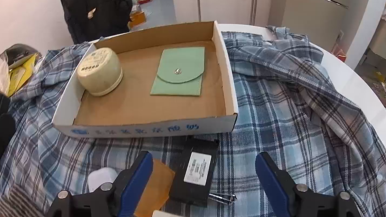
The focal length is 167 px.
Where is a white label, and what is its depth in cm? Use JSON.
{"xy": [196, 172], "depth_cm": 14.0}
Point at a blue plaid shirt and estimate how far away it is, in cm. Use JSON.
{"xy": [283, 118], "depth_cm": 19.5}
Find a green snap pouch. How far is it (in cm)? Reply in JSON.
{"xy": [179, 72], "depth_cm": 23.5}
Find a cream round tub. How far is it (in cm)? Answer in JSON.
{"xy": [100, 70], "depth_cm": 19.8}
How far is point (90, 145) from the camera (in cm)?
18.1
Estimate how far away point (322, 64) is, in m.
0.261
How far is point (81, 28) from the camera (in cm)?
105.4
